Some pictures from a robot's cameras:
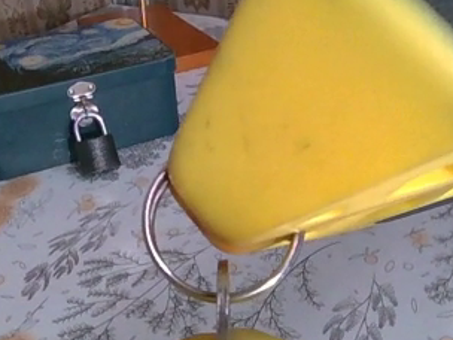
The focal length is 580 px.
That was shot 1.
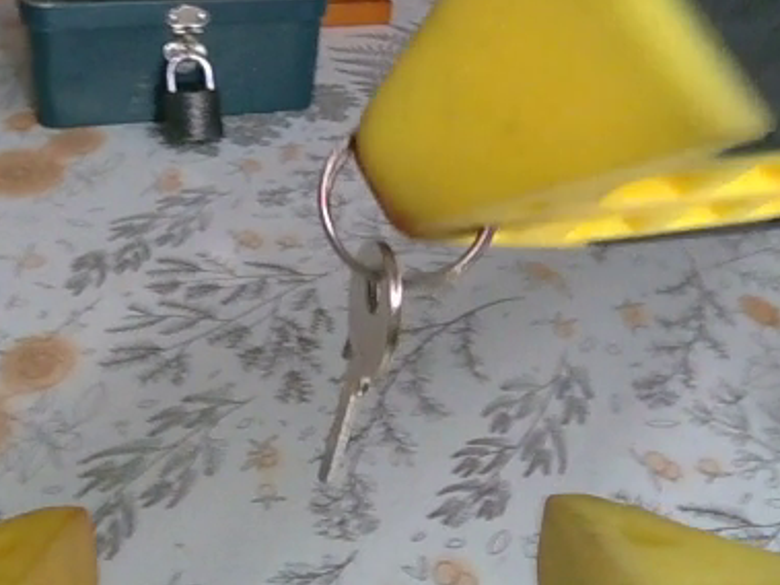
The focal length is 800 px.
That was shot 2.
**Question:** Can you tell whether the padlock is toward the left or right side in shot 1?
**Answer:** Left.

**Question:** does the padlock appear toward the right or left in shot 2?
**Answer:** Left.

